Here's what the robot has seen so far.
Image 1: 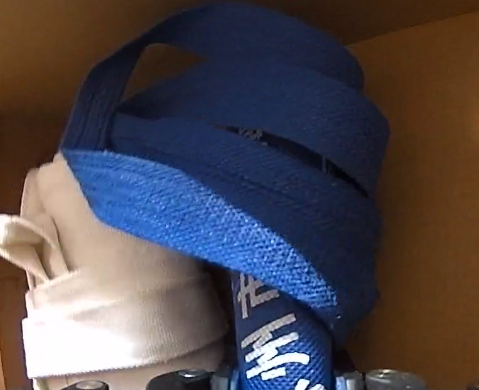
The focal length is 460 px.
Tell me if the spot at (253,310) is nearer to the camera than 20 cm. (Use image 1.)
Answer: yes
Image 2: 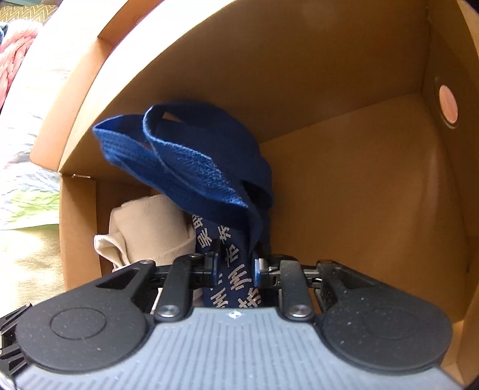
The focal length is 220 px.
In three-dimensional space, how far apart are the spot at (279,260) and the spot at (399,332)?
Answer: around 6.6 cm
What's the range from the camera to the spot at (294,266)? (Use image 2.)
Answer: around 8.8 cm
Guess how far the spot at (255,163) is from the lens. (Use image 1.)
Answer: around 10.4 cm
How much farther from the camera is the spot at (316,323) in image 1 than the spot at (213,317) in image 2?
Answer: 4.9 cm
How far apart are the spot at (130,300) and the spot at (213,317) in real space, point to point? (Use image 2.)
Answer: around 2.7 cm
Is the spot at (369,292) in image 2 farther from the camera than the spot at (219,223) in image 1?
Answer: no
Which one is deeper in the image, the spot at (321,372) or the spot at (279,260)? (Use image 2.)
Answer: the spot at (279,260)
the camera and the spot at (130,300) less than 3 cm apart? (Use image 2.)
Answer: no
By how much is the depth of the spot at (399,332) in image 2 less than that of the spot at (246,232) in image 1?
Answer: 6.0 cm
